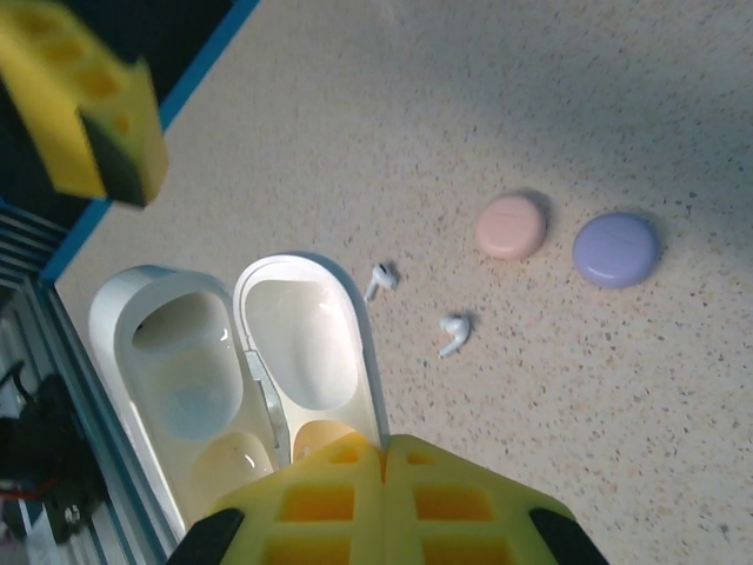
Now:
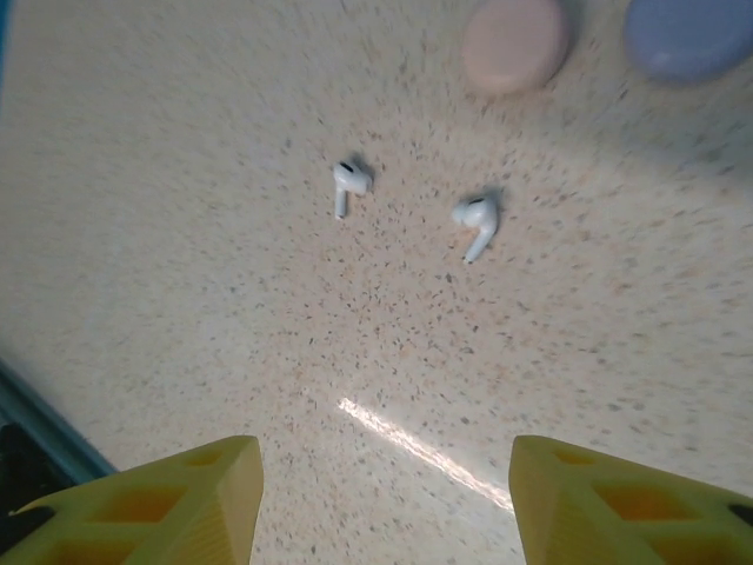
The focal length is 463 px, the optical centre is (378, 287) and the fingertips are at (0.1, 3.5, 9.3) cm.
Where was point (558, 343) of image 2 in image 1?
[482, 430]
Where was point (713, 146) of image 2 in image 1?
[608, 331]
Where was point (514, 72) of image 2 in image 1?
[503, 246]
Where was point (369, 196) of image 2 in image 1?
[391, 292]
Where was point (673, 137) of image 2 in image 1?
[588, 317]
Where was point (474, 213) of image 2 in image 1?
[453, 325]
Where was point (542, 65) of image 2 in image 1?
[522, 247]
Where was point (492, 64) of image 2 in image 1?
[492, 237]
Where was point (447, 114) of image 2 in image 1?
[459, 257]
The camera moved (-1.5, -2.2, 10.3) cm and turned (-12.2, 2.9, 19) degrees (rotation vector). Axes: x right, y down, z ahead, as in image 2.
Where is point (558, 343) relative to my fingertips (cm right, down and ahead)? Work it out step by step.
In image 1: (482, 430)
Lens distortion: small
Without the rotation = (482, 430) rotated by (12.2, -2.9, -19) degrees = (478, 292)
Shift in x = 478 − 558 = -80 px
Pixels from centre = 478 − 378 = 100 px
Depth = (focal length × move right − pixels from centre × move ahead) ÷ shift = (463 × (-1.5) − 100 × 10.3) ÷ (-80) = (-694.5 − 1030) ÷ (-80) = -1724.5 ÷ (-80) = 21.6 cm
Right of the camera = (x − centre x) × depth ÷ focal length = (558 − 378) × 21.6 ÷ 463 = 8.4 cm
Down from the camera = (y − centre y) × depth ÷ focal length = (343 − 287) × 21.6 ÷ 463 = 2.6 cm
Offset = (right, down, depth) − fingertips = (8.4, 2.6, 21.6) − (0.1, 3.5, 9.3) = (8.3, -0.9, 12.3) cm
Between the fingers? no
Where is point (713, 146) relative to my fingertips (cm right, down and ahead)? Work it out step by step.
In image 1: (608, 331)
Lens distortion: small
Without the rotation = (608, 331) rotated by (12.2, -2.9, -19) degrees = (569, 160)
Shift in x = 569 − 713 = -144 px
Pixels from centre = 569 − 378 = 191 px
Depth = (focal length × move right − pixels from centre × move ahead) ÷ shift = (463 × (-1.5) − 191 × 10.3) ÷ (-144) = (-694.5 − 1967.3) ÷ (-144) = -2661.8 ÷ (-144) = 18.5 cm
Right of the camera ≈ 13.6 cm
Down from the camera ≈ -5.7 cm
Offset = (right, down, depth) − fingertips = (13.6, -5.7, 18.5) − (0.1, 3.5, 9.3) = (13.5, -9.2, 9.2) cm
Between the fingers? no
